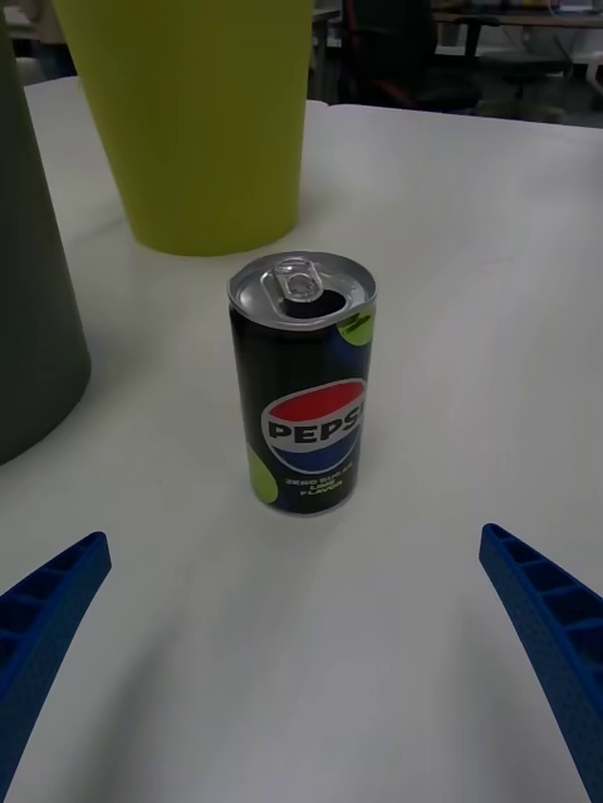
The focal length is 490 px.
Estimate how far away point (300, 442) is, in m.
0.19
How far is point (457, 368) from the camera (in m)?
0.30
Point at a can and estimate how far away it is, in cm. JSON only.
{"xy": [302, 341], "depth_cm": 16.0}
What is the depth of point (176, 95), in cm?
32.8
